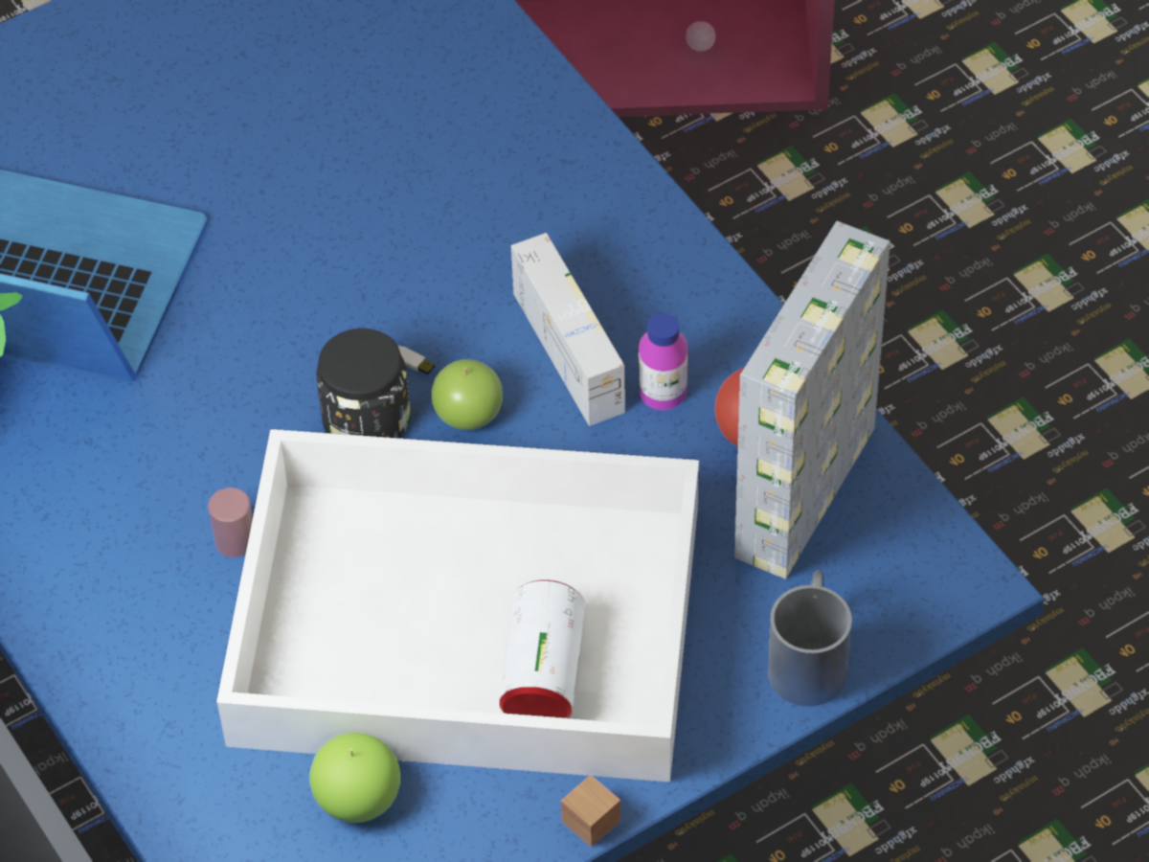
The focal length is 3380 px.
Give me the depth of the cylinder located at <231, 521>. (in meters) Just the number.
3.11
Find the depth of the box located at <568, 329>. (in meters) Just the number.
3.21
Measure the box located at <568, 329> to the cylinder located at <231, 521>, straight line. (in meters) Just the number.
0.37
